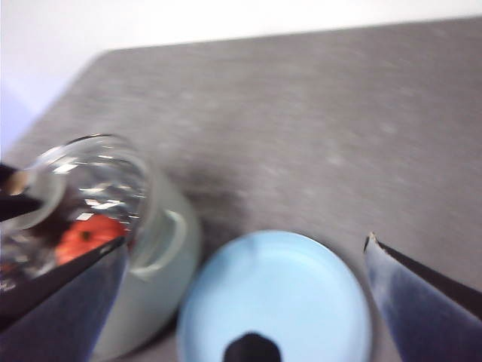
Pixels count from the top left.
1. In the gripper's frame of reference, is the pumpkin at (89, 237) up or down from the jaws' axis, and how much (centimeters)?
12.9 down
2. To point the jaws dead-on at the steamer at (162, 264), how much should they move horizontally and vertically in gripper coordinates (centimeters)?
8.0 left, 11.8 down
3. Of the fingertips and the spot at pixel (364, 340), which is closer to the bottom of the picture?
the spot at pixel (364, 340)
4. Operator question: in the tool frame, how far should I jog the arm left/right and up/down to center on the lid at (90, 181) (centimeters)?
21.0 left, 9.6 down
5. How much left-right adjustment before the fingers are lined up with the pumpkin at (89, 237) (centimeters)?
17.8 left
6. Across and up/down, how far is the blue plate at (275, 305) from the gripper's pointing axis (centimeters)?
3.2 right, 19.7 down
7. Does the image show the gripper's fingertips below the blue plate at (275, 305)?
no
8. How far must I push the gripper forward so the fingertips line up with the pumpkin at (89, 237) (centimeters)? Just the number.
22.2
